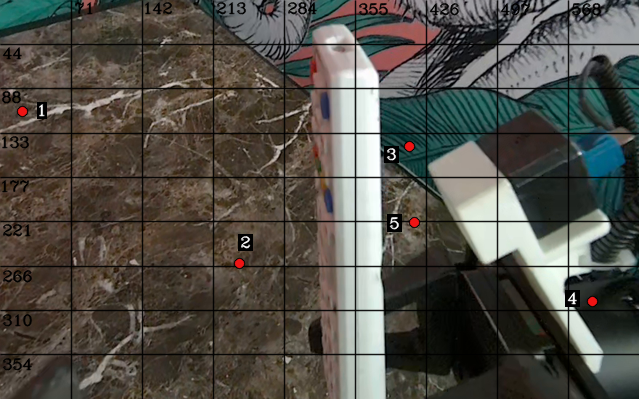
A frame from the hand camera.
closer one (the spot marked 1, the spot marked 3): The spot marked 1
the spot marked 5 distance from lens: 63.8 cm
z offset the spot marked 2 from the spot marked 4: 26.6 cm
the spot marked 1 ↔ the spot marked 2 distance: 27.8 cm
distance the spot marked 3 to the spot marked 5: 15.7 cm
